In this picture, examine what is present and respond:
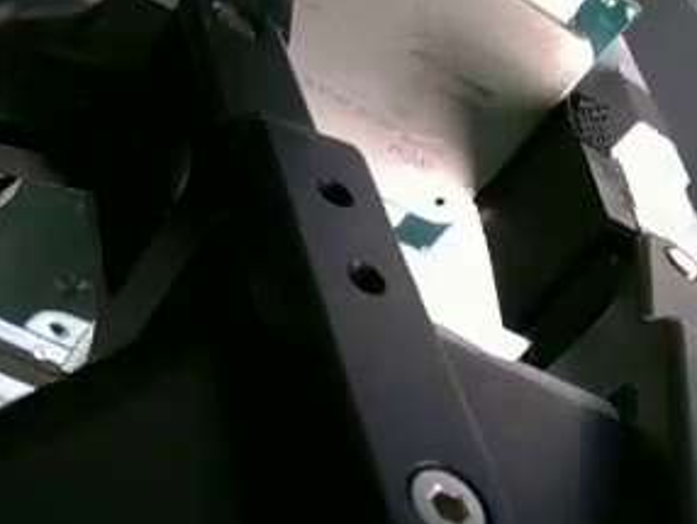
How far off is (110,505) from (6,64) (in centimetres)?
5.7

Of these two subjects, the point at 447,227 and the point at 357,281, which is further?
the point at 447,227

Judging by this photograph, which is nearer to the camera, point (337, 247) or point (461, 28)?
point (337, 247)

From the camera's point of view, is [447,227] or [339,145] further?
[447,227]

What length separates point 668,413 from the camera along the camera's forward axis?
96 mm

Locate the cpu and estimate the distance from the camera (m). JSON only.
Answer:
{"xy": [432, 10], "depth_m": 0.140}

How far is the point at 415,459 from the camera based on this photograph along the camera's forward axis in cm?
6.9

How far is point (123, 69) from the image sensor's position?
10.9 cm

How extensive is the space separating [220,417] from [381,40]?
8.2 cm

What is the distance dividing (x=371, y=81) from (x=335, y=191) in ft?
0.191

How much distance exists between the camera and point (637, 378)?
0.348 feet

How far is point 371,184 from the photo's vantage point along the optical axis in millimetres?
96

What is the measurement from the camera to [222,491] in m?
0.071

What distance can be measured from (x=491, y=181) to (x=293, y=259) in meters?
0.085

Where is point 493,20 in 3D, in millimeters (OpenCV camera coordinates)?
(21, -35, 141)

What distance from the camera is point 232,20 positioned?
112mm

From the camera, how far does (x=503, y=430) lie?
0.089m

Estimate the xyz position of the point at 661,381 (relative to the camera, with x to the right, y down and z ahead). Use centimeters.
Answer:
(3.3, 1.3, 10.1)
